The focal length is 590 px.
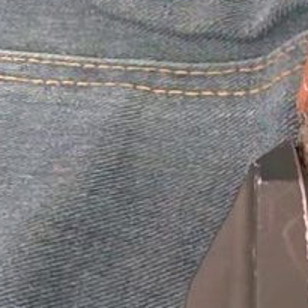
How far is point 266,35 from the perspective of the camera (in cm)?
13.5

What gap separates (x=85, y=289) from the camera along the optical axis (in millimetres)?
128

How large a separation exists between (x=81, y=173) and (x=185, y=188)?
0.086 feet

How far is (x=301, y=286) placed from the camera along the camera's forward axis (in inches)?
2.40

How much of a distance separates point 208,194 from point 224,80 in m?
0.028

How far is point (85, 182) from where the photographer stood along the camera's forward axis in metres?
0.140

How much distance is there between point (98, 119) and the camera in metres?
0.147

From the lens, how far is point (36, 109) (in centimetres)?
15.7

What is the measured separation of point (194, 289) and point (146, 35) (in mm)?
98

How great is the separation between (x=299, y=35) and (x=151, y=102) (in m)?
0.039

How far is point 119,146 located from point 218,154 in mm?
25

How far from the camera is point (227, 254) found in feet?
0.221

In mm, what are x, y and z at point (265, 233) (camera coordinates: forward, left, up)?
(67, -13, -9)

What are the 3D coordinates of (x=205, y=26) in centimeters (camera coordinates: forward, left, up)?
(14.4, -1.2, 3.1)

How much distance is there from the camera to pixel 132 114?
0.469 feet

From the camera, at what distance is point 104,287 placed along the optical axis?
0.416 feet

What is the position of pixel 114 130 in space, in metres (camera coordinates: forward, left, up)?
(0.143, 0.009, 0.006)
